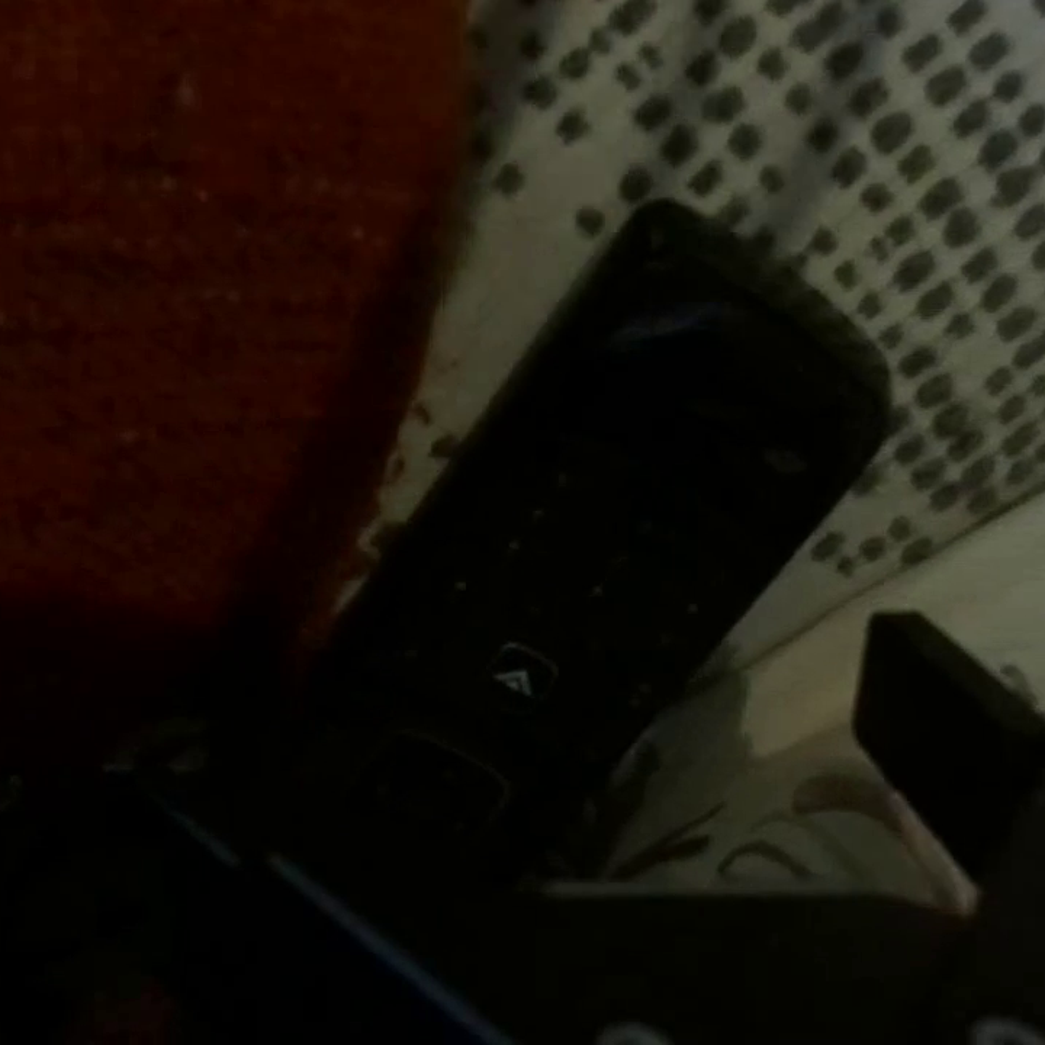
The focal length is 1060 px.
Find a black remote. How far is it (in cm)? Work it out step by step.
Position in the image: (672, 444)
Opposite edges: (438, 483), (692, 676)
Size in the image = √((692 - 438)² + (676 - 483)²) = 319 px
True size ≈ 5.3 cm
Depth = focal length · true size / size in the image = 1060 · 5.3 / 319 = 17.6 cm
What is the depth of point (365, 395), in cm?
14.5
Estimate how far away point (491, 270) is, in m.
0.169
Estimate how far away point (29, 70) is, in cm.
10.9
